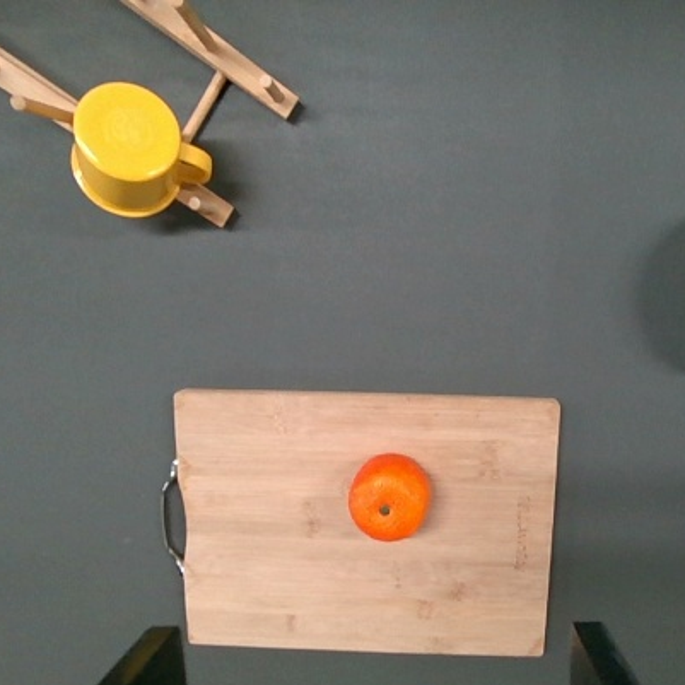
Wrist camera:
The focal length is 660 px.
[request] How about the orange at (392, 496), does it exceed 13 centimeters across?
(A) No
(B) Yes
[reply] A
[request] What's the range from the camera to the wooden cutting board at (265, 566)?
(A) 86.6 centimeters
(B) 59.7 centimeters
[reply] B
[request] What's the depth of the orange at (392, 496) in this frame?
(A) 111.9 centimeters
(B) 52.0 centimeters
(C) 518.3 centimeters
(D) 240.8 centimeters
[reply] B
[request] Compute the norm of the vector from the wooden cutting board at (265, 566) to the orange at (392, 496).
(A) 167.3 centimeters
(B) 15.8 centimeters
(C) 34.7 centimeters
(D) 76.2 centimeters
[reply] B
